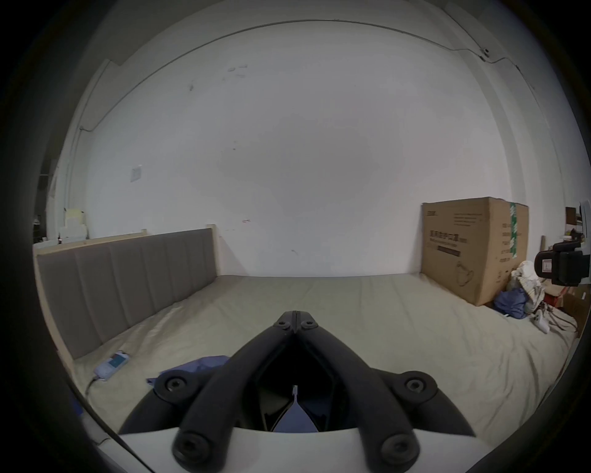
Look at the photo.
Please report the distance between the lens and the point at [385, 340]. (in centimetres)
45.4 centimetres
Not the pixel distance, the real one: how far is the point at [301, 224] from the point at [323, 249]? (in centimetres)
22.4 centimetres
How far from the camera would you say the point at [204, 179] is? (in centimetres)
120.2 centimetres
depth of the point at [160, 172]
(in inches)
49.1 inches
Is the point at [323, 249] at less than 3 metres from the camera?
yes
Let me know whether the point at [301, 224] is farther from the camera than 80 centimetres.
yes
